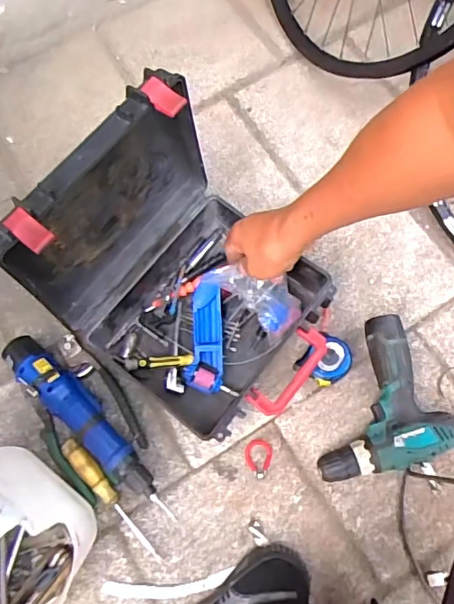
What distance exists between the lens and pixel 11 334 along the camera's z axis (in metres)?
0.78

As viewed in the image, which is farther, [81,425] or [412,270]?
[412,270]

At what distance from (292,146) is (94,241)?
39.9cm

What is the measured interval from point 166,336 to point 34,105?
18.19 inches

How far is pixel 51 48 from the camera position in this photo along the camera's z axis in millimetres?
937

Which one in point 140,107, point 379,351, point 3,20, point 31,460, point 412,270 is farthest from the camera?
point 3,20

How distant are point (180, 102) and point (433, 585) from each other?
0.65m

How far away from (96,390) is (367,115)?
25.05 inches

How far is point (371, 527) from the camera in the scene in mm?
705

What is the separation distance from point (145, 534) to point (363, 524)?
0.931 ft

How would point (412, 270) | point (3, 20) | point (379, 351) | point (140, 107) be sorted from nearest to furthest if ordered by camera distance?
point (140, 107)
point (379, 351)
point (412, 270)
point (3, 20)

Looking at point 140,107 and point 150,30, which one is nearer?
point 140,107

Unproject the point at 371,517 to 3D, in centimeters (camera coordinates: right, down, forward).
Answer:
(19.0, 28.3, 70.9)

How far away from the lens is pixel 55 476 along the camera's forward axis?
0.68 m

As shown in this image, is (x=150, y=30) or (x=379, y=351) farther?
(x=150, y=30)

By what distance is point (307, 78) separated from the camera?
93.2cm

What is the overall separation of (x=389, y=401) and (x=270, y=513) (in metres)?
0.22

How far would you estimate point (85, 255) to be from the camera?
0.66m

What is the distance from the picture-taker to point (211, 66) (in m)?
0.93

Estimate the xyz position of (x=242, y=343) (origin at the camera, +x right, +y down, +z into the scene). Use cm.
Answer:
(2.2, 5.9, 75.9)

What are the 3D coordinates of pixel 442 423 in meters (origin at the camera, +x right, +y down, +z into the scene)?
(0.277, 0.157, 0.694)

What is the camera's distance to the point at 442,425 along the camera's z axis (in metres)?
0.69

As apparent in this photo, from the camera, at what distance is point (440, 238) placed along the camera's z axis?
83.3 cm
